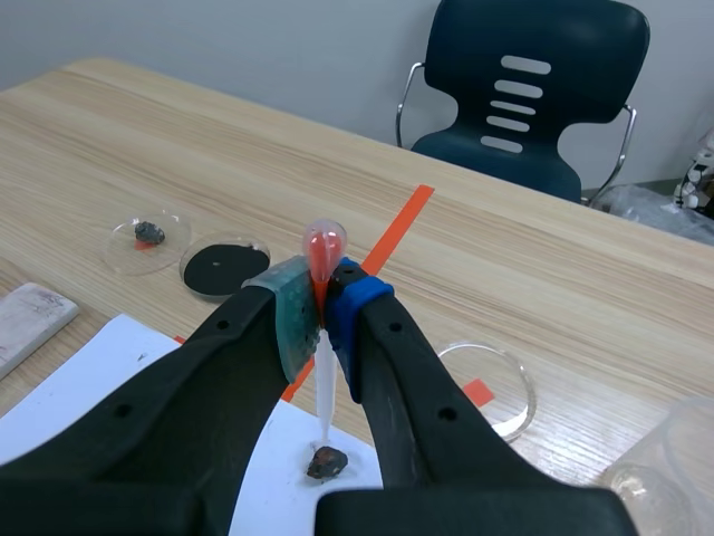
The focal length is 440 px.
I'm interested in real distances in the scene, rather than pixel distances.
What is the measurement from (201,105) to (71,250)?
0.32 metres

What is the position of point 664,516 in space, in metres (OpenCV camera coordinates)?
(0.213, 0.178, 0.306)

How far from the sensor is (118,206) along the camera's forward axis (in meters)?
0.51

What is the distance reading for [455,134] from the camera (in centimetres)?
115.7

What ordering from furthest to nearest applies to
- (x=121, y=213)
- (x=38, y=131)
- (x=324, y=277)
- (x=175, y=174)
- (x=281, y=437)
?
(x=38, y=131)
(x=175, y=174)
(x=121, y=213)
(x=281, y=437)
(x=324, y=277)

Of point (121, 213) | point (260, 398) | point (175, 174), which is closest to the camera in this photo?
point (260, 398)

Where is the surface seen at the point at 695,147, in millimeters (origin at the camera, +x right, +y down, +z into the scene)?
(1213, -430, 1574)

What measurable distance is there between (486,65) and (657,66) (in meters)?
0.79

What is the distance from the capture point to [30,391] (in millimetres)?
349

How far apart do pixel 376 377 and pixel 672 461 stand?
366 millimetres

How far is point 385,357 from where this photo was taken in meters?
0.08

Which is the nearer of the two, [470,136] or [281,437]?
[281,437]

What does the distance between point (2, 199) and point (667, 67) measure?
1.72m

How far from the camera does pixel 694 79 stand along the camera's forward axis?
138.7cm

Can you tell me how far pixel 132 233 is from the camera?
47.5 cm

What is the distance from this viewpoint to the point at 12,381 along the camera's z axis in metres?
0.35

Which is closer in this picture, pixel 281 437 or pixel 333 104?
pixel 281 437

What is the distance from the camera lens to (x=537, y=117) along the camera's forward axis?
102.5 centimetres

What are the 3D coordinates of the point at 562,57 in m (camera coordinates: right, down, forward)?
(0.412, -0.431, 0.894)

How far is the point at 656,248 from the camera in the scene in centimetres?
49.5

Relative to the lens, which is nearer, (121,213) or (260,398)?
(260,398)

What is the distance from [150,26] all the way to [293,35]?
365mm

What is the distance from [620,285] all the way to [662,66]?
4.274 feet
